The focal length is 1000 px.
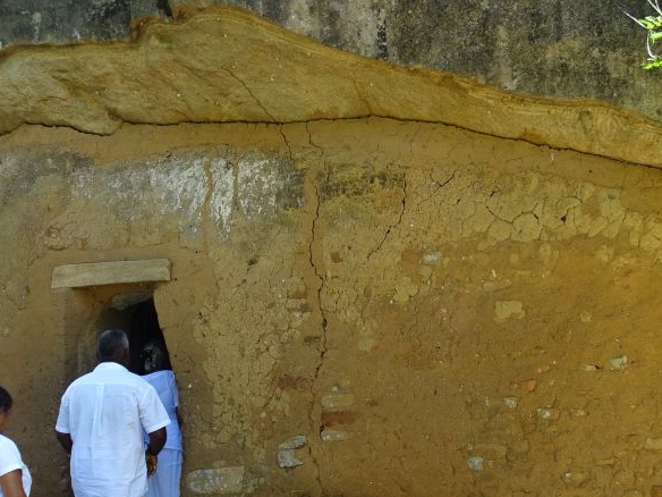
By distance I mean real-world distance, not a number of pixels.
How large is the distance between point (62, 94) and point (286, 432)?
2.29m

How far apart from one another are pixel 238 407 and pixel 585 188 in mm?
2057

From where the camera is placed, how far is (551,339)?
4826 millimetres

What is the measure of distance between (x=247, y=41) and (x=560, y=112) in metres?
1.54

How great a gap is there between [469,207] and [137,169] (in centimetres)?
191

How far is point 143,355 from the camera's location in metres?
6.16

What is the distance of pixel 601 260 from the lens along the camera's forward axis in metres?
4.82

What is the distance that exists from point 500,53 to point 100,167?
2.40 metres

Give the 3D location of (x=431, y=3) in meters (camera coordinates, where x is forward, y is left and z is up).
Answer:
(4.73, -0.46, 1.13)

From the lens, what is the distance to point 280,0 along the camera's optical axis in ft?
15.7

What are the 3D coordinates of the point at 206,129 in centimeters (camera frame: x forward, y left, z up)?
(558, 69, 65)

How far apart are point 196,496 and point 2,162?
2375mm

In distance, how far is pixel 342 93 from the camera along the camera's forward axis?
5.11 m

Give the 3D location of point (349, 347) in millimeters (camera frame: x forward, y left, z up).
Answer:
(5070, -93, -503)

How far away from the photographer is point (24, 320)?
577cm

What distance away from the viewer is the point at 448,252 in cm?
499

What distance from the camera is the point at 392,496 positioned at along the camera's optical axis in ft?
16.2

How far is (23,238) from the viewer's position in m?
5.82
